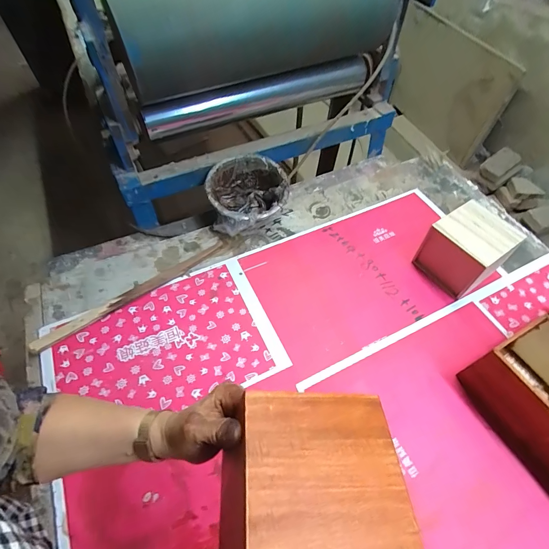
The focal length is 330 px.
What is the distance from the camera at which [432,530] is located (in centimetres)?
48.2

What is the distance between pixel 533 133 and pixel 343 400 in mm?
1791

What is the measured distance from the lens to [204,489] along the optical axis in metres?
0.51

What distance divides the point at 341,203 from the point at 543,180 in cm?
115.8

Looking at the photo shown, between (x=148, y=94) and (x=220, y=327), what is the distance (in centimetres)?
50.5

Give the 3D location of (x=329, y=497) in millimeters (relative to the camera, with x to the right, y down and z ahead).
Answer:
(40, 159, 239)

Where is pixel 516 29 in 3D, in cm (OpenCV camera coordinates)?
(98.9, -100.0, 136.3)

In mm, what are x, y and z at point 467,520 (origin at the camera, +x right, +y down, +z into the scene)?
(283, 361, 490)

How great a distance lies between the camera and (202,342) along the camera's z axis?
0.64 m

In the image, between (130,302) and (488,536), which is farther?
(130,302)

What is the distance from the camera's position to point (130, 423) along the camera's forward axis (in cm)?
32.9

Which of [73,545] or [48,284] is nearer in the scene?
[73,545]

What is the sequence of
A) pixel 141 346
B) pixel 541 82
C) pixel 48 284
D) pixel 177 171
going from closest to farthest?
pixel 141 346
pixel 48 284
pixel 177 171
pixel 541 82

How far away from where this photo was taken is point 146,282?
70.9 centimetres

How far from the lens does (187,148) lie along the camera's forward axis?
34.35 inches

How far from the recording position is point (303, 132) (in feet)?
2.98

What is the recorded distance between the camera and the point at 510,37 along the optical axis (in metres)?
1.37

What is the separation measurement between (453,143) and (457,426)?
5.514 ft

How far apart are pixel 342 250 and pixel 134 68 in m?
0.55

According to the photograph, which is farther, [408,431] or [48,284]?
[48,284]

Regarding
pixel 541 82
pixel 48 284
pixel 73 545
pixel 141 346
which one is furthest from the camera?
pixel 541 82

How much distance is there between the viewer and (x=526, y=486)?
1.691 feet

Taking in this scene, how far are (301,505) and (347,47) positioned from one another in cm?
109.1
